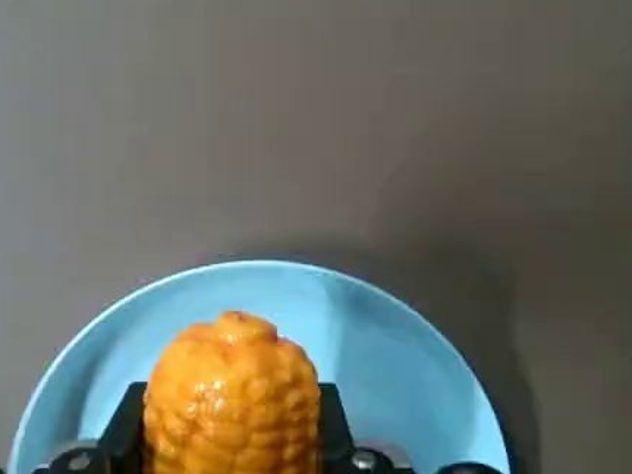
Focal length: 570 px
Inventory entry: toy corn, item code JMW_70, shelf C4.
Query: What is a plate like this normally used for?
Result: Serving food
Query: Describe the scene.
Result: A shiny orange-yellow corn cob, which looks like a toy, is between the dark fingers of a gripper. Behind it is a round light blue plate on a plain grey-brown surface. Soft shadows fall on the surface to the right.
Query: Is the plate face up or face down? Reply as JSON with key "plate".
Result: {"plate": "face up"}
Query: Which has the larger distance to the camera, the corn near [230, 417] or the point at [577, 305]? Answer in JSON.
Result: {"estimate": "point at [577, 305]"}
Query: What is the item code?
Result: JMW_70
